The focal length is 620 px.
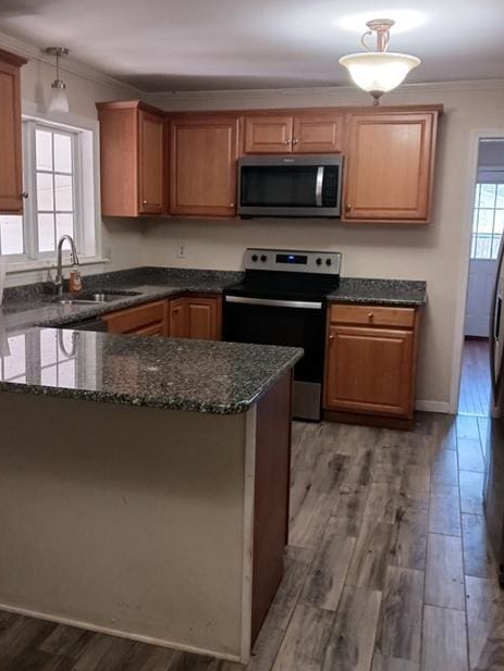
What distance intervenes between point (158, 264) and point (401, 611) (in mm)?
3458

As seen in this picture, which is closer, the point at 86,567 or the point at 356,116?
the point at 86,567

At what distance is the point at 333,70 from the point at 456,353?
7.10ft

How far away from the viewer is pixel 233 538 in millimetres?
1976

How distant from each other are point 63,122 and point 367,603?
10.6 ft

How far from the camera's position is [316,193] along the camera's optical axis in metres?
4.25

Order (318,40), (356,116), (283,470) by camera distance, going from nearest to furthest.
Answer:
(283,470) < (318,40) < (356,116)

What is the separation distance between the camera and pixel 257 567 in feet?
6.76

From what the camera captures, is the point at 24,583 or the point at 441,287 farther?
the point at 441,287

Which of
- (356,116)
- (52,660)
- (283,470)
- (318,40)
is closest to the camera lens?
(52,660)

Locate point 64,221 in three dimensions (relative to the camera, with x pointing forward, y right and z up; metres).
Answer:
(4.09, -1.26, 0.77)

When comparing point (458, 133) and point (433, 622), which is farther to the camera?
point (458, 133)

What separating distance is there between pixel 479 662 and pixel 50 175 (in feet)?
11.3

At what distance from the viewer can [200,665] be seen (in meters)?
2.00

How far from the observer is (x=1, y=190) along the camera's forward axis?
2936mm

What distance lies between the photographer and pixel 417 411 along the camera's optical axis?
4.66 m

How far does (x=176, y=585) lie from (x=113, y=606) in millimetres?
256

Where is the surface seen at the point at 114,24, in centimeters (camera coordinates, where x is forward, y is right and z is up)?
(296, -67, 153)

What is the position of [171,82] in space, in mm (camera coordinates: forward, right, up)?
(4346, -577, 1817)

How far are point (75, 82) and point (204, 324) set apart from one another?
6.04 ft

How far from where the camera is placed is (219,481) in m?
1.95

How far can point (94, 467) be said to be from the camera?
207cm

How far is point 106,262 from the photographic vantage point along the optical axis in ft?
14.6
